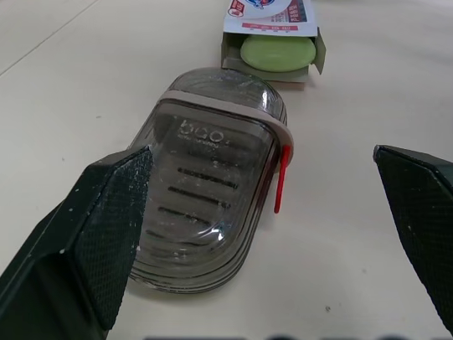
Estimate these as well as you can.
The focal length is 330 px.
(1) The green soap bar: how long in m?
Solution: 0.048
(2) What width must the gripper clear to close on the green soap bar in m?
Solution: 0.022
